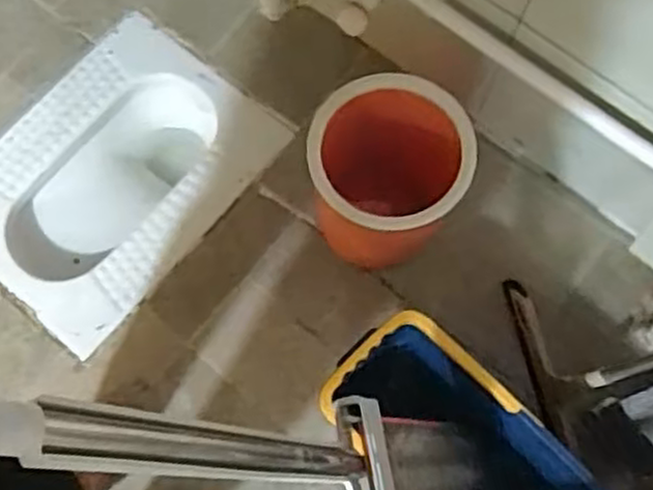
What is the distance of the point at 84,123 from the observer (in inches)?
52.33

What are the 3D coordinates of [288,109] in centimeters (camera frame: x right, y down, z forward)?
(-6.4, -22.8, 133.6)

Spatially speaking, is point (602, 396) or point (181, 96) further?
point (181, 96)

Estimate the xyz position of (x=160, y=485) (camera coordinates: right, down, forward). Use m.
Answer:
(-0.249, 0.361, 1.168)

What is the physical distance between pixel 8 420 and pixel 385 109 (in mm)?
776

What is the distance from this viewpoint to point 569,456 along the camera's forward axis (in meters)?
1.02

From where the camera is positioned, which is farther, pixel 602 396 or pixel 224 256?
pixel 224 256

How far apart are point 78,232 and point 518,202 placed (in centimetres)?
74.7

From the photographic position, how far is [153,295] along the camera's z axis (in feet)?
4.11

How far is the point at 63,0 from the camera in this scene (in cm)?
138.0

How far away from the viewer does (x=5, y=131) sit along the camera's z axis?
1304 millimetres

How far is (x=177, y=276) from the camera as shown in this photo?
126.6 cm

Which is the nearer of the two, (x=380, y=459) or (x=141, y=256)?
(x=380, y=459)

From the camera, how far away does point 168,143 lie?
4.616 feet

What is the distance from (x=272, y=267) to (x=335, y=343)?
15.7cm

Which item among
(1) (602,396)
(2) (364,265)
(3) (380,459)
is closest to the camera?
(3) (380,459)

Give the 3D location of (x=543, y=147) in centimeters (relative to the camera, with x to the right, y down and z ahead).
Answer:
(33.5, -15.1, 126.0)

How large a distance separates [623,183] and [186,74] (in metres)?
0.72

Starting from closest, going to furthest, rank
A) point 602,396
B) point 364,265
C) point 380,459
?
point 380,459 → point 602,396 → point 364,265

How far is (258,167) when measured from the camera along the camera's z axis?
130.5 cm

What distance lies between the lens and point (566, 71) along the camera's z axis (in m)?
1.08

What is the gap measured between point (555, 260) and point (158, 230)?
62.7cm

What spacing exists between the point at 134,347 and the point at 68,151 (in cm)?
37.1
